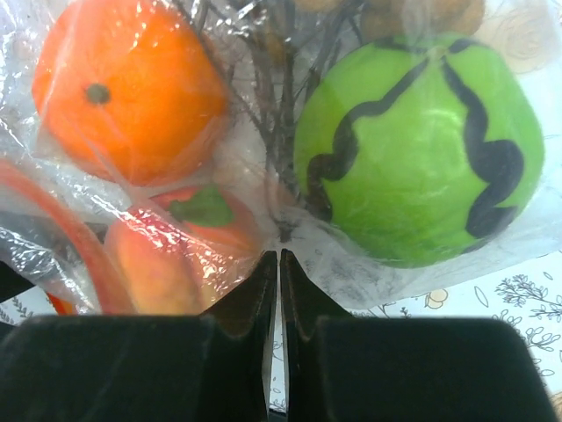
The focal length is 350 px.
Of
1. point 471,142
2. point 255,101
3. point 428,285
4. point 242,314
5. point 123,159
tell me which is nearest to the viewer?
point 242,314

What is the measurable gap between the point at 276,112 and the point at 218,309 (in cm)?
10.0

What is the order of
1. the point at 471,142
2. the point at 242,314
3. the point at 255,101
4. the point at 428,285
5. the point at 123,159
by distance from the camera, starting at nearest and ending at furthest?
the point at 242,314 < the point at 471,142 < the point at 123,159 < the point at 255,101 < the point at 428,285

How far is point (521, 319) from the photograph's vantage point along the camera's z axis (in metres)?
0.181

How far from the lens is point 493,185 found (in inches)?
4.37

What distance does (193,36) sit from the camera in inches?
4.85

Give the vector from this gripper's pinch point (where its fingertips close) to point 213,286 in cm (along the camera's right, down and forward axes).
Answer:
(-3.0, 1.4, 1.3)

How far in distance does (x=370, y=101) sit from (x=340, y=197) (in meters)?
0.034

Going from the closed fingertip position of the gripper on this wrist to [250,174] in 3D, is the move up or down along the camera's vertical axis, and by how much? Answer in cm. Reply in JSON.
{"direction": "up", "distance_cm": 3.8}

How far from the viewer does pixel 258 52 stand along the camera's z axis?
14.7cm

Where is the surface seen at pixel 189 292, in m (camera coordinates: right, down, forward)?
(-0.044, 0.037, 0.163)

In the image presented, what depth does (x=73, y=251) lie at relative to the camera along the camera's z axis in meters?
0.172

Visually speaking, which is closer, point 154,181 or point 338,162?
point 338,162

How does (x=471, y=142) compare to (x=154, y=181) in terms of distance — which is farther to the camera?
(x=154, y=181)

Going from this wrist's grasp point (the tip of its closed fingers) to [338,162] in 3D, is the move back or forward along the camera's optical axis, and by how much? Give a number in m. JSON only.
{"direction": "back", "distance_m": 0.030}

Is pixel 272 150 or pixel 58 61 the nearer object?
pixel 58 61

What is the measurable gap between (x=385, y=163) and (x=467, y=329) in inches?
3.33

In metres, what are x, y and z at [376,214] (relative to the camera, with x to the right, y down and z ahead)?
(0.033, 0.000, 0.120)

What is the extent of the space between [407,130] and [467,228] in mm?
40

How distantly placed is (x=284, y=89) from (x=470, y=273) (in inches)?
5.25

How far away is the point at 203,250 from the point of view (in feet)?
0.526

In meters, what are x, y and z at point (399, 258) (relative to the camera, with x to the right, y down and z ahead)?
(0.045, 0.017, 0.131)

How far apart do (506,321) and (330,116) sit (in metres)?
0.152

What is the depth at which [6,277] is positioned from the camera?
0.566ft

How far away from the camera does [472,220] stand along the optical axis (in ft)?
0.380

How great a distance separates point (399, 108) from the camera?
0.110 meters

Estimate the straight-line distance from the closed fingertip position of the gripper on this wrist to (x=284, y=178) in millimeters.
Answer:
40
